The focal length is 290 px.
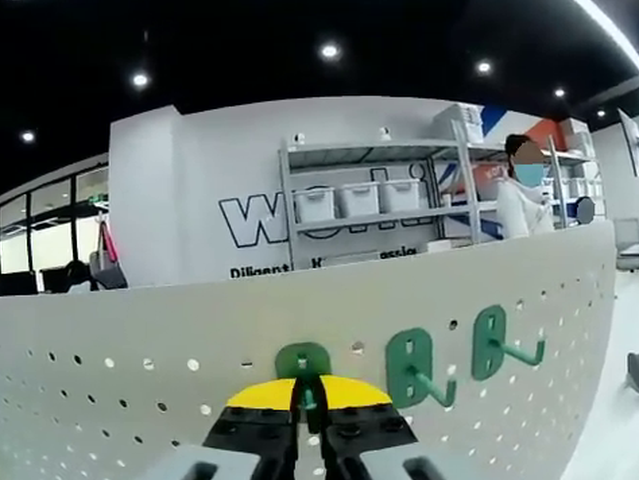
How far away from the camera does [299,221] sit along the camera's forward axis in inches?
81.11

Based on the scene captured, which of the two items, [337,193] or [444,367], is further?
[337,193]

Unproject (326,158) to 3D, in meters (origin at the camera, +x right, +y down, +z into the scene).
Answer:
(0.065, -0.670, 2.283)

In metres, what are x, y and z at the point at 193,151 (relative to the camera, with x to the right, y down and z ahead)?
(-1.198, -0.854, 2.455)

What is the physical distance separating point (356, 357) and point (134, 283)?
256.0cm

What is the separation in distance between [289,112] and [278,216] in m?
1.04

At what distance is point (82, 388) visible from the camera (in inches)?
4.10

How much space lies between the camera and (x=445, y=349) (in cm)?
12.8

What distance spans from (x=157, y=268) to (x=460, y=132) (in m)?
2.83

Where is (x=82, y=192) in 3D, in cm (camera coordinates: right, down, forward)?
(-297.3, -62.5, 264.9)

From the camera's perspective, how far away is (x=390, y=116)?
273.2cm

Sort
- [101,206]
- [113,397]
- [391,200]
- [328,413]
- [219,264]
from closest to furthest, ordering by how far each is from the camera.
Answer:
[328,413], [113,397], [391,200], [219,264], [101,206]

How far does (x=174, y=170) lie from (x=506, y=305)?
257.9cm

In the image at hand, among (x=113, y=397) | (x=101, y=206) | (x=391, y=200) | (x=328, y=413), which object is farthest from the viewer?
(x=101, y=206)

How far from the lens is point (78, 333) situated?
10.5 centimetres

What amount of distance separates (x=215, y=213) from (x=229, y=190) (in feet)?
0.82

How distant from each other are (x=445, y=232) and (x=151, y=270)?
2770 mm

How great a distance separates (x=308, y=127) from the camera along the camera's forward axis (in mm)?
2611

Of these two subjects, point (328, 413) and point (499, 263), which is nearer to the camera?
point (328, 413)

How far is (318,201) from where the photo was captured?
2026mm

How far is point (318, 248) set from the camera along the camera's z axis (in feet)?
8.43

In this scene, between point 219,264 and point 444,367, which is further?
point 219,264

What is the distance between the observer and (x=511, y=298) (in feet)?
0.44
